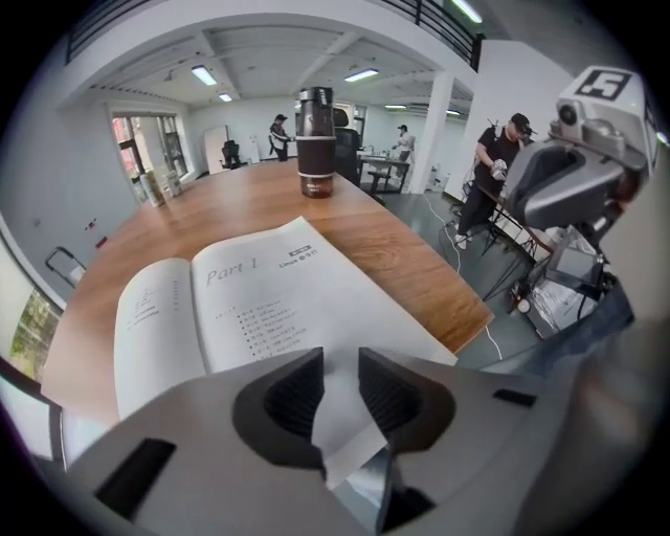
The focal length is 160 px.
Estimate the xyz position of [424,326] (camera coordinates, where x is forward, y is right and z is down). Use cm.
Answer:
(16.7, 10.1, 6.6)

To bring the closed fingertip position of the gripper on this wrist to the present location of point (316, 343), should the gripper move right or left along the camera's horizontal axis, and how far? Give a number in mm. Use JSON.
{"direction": "left", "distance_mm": 26}

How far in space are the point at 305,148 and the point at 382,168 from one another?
2.646 meters

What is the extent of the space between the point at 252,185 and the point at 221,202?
0.447 ft

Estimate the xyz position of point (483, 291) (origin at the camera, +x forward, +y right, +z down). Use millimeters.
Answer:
(1268, 1469, 216)

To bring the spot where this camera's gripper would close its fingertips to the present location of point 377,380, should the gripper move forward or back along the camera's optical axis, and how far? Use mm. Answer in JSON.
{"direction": "back", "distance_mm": 31}

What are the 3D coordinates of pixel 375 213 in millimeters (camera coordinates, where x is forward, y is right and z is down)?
(350, 86, -134)

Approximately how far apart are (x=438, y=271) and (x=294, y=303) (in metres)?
0.224

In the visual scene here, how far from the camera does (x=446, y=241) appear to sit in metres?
1.800

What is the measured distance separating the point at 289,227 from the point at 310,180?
199 millimetres

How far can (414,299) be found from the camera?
0.632ft

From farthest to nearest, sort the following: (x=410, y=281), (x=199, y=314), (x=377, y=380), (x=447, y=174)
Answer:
(x=447, y=174) → (x=410, y=281) → (x=199, y=314) → (x=377, y=380)

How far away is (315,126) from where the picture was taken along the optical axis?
25.9 centimetres

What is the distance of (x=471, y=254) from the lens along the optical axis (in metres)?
1.661

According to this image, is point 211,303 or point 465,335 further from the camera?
point 465,335

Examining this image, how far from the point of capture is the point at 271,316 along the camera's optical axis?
12.2 cm

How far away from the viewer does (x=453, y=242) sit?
1803 mm

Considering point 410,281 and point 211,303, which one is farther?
point 410,281

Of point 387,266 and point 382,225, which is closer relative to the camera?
point 387,266

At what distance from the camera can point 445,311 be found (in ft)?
0.597

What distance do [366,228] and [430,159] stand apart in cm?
323.9

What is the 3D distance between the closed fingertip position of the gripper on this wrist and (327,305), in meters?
0.039

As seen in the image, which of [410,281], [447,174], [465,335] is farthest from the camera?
[447,174]

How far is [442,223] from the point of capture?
2098 mm

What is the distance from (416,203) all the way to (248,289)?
3018 mm

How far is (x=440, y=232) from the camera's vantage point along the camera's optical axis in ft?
6.271

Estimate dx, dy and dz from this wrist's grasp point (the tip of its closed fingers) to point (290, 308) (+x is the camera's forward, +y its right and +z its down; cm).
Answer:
(2.0, -4.9, -2.1)
